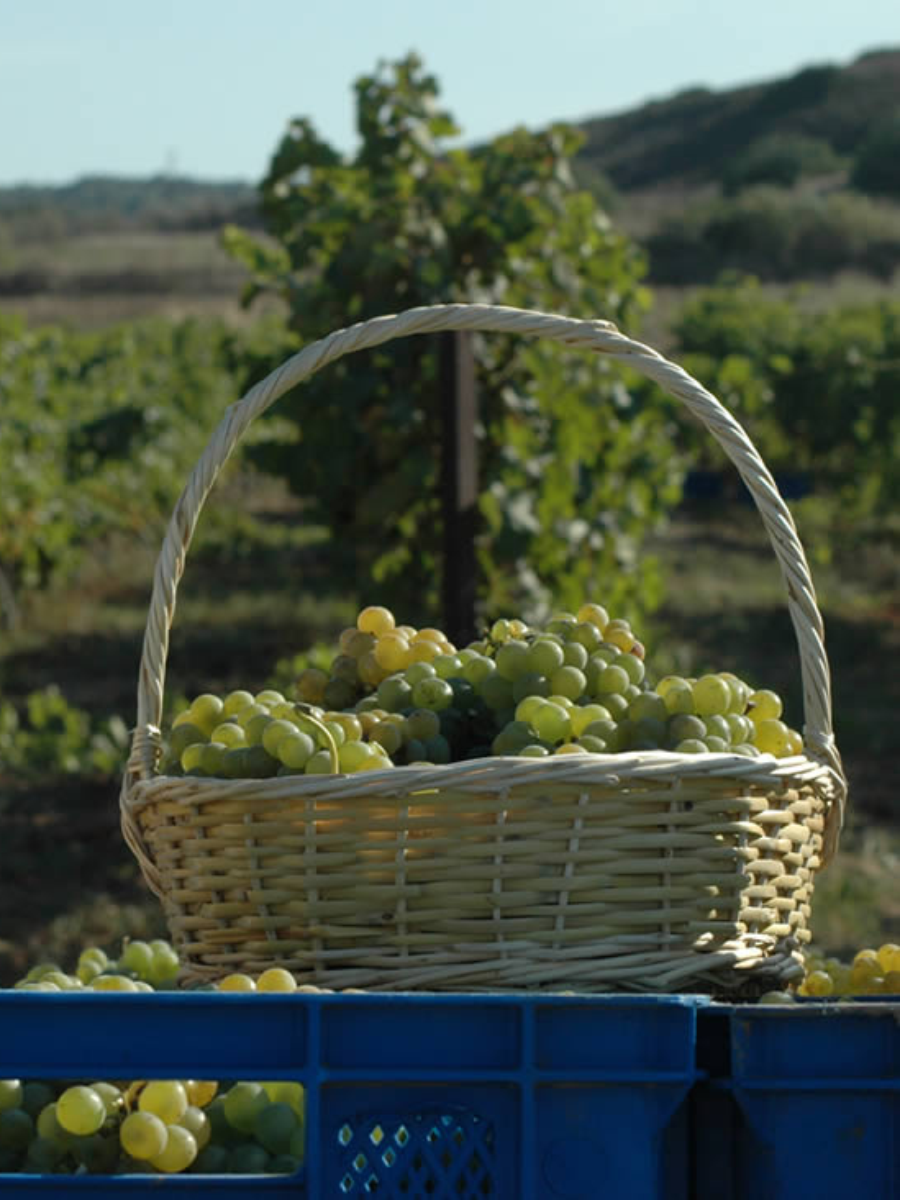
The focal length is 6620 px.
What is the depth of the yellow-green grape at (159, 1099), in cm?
279.0
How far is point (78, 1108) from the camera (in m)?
2.793
